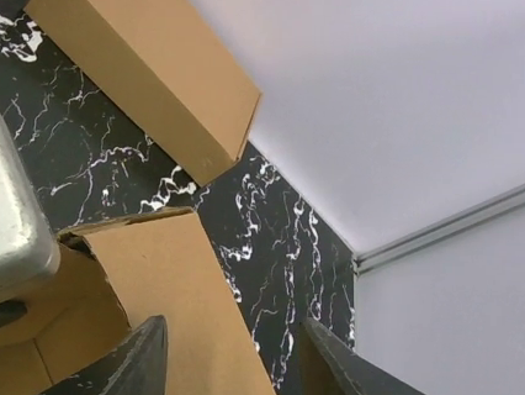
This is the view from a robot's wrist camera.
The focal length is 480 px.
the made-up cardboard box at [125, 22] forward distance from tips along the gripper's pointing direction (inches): 17
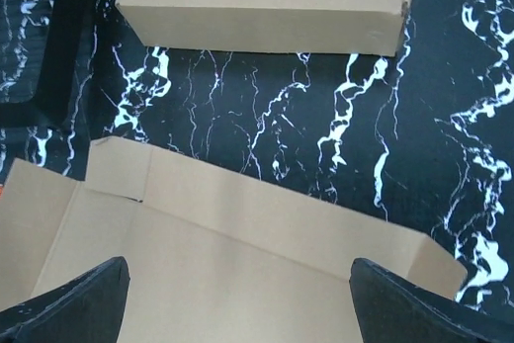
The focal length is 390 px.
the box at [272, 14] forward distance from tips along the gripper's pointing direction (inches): 10
